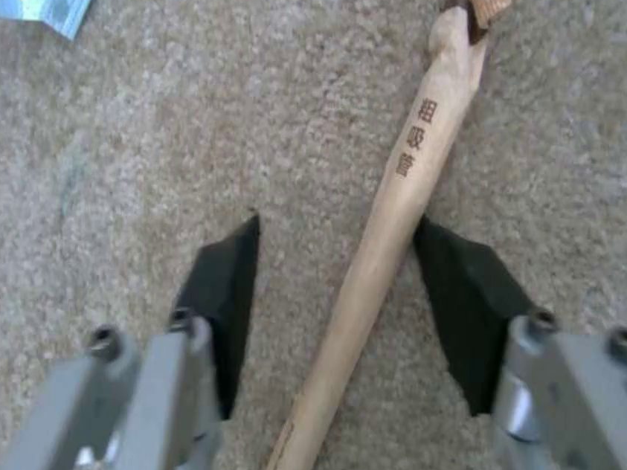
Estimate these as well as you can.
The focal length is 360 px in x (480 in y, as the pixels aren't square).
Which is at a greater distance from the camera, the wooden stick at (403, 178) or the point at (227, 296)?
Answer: The wooden stick at (403, 178)
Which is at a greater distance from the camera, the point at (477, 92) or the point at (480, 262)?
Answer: The point at (477, 92)
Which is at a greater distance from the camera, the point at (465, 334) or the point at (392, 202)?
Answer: The point at (392, 202)
